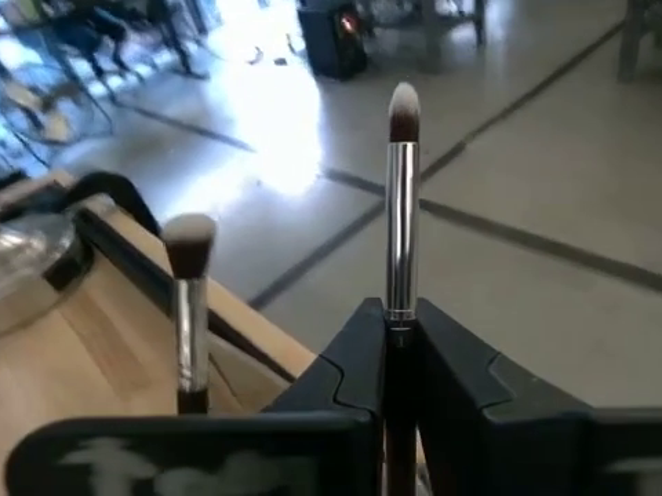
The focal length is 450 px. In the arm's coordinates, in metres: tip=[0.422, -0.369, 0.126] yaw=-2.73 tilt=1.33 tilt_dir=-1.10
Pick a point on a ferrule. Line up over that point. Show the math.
Ferrule: pixel (402, 248)
Spot straight below the gripper: (403, 320)
Offset right in the picture: about 0.004 m
Offset up in the picture: about -0.001 m
Picture right, in the arm's axes = (cos(yaw), sin(yaw)) = (cos(-2.73), sin(-2.73)) = (-0.916, -0.400)
Picture up, in the arm's axes = (-sin(yaw), cos(yaw)) = (0.400, -0.916)
Move = offset right * picture right + offset up * picture up = 0.004 * (-0.916, -0.400) + (-0.001) * (0.400, -0.916) = (-0.004, -0.001) m
New position = tip + move = (0.422, -0.369) + (-0.004, -0.001) = (0.418, -0.370) m
Length of the move = sqrt((-0.004)^2 + (-0.001)^2) = 0.004 m
Lined up before the move (within 0.02 m)? 0.004 < 0.02, so yes
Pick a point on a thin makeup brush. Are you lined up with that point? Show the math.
Thin makeup brush: pixel (402, 221)
Spot straight below the gripper: (403, 320)
Offset right in the picture: about 0.005 m
Offset up in the picture: about 0.003 m
Picture right, in the arm's axes = (cos(yaw), sin(yaw)) = (cos(-2.73), sin(-2.73)) = (-0.916, -0.400)
Picture up, in the arm's axes = (-sin(yaw), cos(yaw)) = (0.400, -0.916)
Move = offset right * picture right + offset up * picture up = 0.005 * (-0.916, -0.400) + 0.003 * (0.400, -0.916) = (-0.003, -0.005) m
New position = tip + move = (0.422, -0.369) + (-0.003, -0.005) = (0.419, -0.374) m
Length of the move = sqrt((-0.003)^2 + (-0.005)^2) = 0.006 m
Lined up (within 0.02 m)? 0.006 < 0.02, so yes
